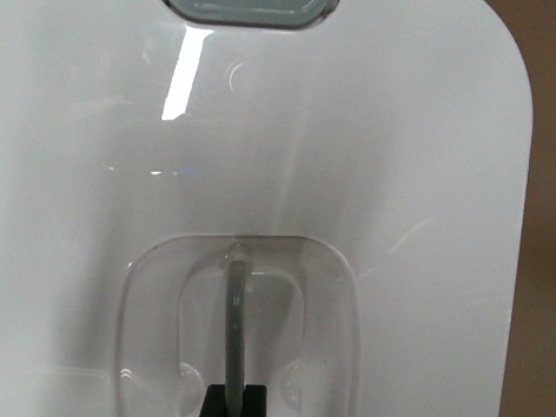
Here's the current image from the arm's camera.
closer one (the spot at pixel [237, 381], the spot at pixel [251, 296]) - The spot at pixel [237, 381].
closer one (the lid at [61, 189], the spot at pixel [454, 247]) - The lid at [61, 189].
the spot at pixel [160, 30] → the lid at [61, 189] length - 7.6 cm.
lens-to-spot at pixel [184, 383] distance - 20.1 cm.
